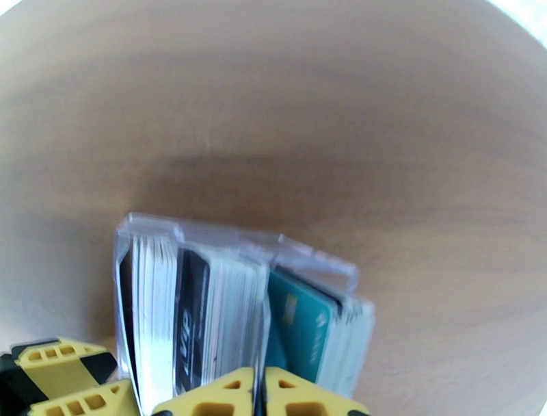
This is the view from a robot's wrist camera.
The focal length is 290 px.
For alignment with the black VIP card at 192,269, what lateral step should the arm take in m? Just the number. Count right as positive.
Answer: -0.030
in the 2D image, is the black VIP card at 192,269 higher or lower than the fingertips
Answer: higher
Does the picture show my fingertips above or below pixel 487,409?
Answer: above
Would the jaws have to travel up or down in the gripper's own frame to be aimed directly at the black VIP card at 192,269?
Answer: up
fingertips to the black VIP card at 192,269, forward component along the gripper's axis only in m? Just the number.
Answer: 0.024
